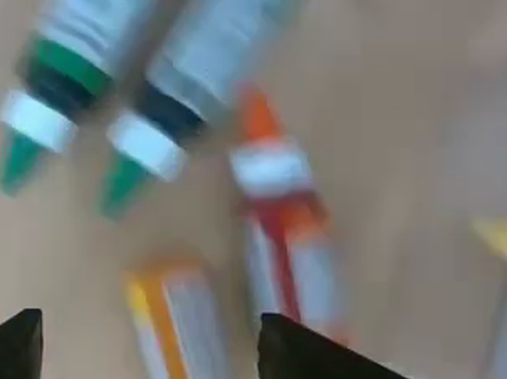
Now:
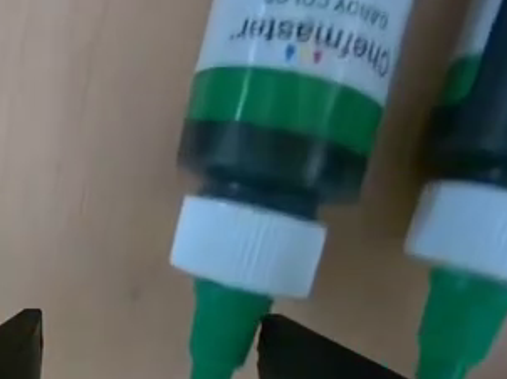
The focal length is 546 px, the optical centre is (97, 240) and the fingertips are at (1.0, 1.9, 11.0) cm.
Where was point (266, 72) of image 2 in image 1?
[52, 42]
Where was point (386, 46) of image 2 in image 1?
[106, 44]
